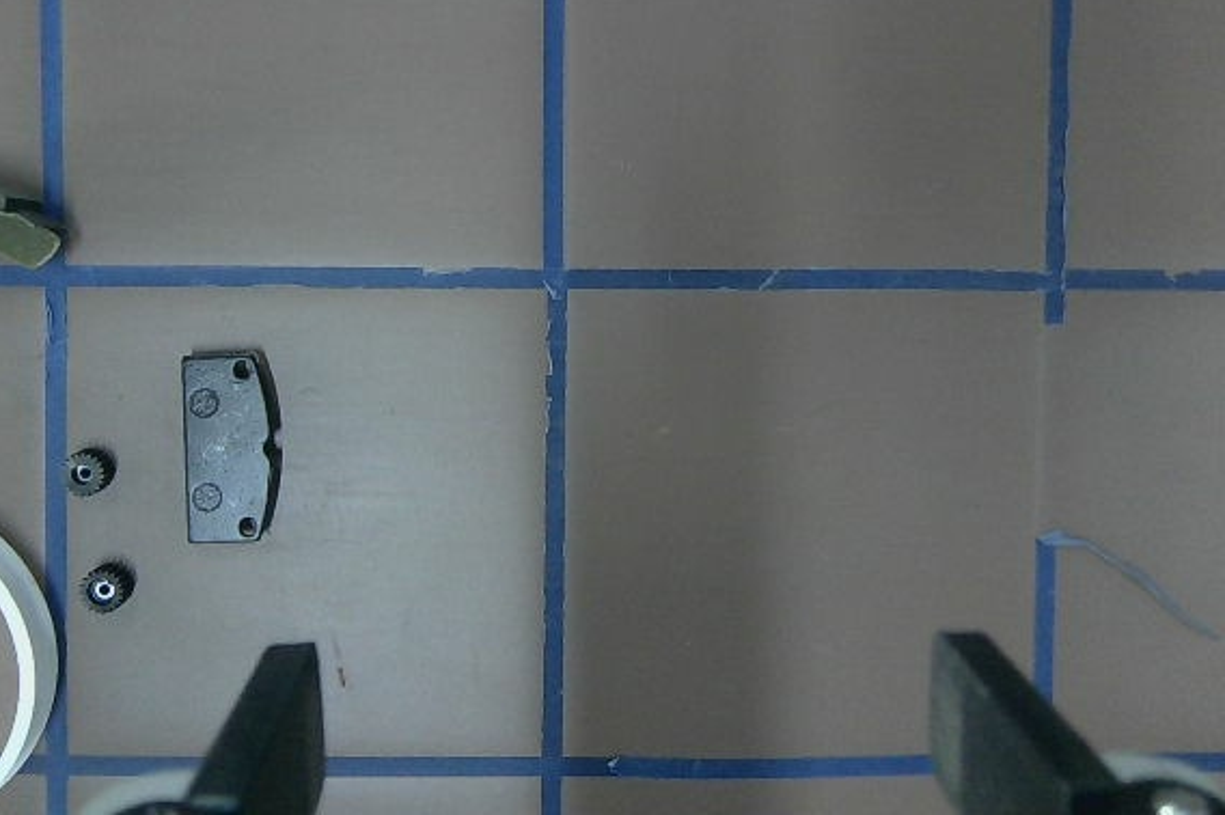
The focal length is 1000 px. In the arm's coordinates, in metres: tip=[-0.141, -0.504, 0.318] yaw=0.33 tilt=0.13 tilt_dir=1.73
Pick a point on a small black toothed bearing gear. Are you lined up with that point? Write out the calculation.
Small black toothed bearing gear: at (111, 583)
Going straight down, the gripper lands at: (558, 432)
Offset right in the picture ≈ -0.214 m
Offset up in the picture ≈ -0.066 m
Picture right, in the arm's axes = (cos(yaw), sin(yaw)) = (cos(0.33), sin(0.33)) = (0.946, 0.324)
Picture up, in the arm's axes = (-sin(yaw), cos(yaw)) = (-0.324, 0.946)
Move = offset right × picture right + offset up × picture up = -0.214 × (0.946, 0.324) + (-0.066) × (-0.324, 0.946) = (-0.181, -0.132) m
New position = tip + move = (-0.141, -0.504) + (-0.181, -0.132) = (-0.322, -0.636) m
Distance to move = √((-0.181)² + (-0.132)²) = 0.224 m
Lined up (within 0.02 m)? 0.224 ≥ 0.02, so no
